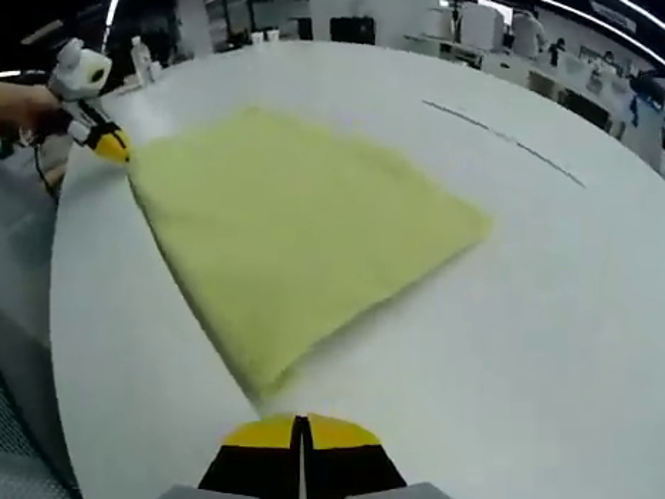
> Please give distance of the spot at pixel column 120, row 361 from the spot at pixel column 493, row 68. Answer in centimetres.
252.2
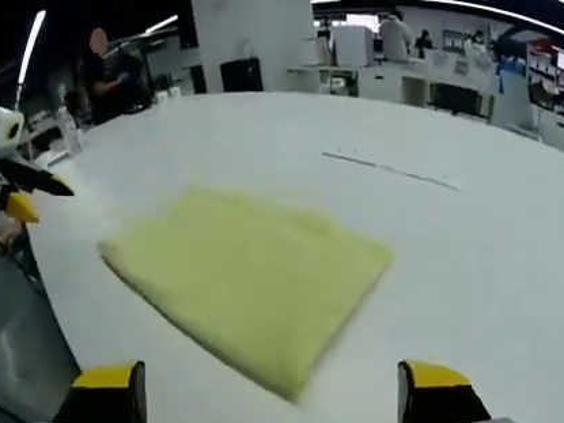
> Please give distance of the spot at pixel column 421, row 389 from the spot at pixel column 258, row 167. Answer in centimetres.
53.4
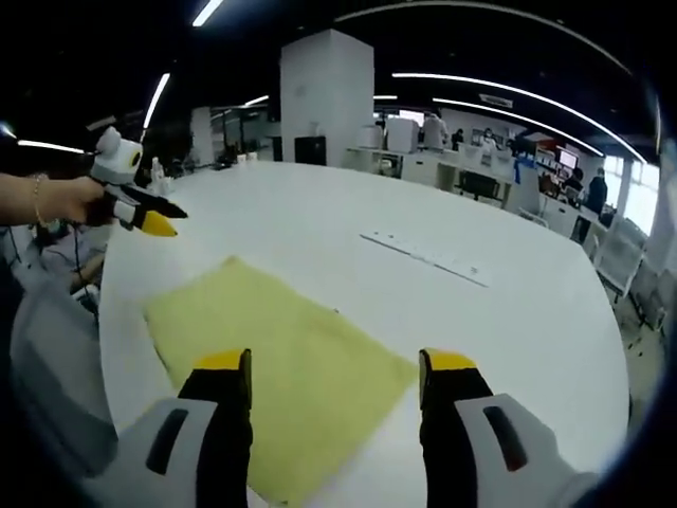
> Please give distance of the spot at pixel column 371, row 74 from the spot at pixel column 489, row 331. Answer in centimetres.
386.1
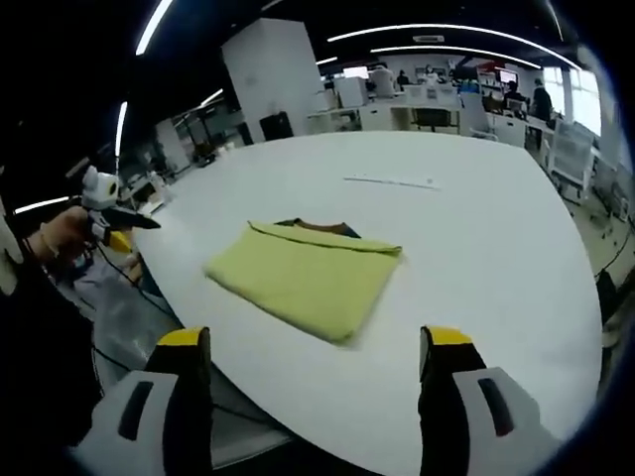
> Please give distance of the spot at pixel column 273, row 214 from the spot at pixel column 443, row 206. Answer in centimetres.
42.7
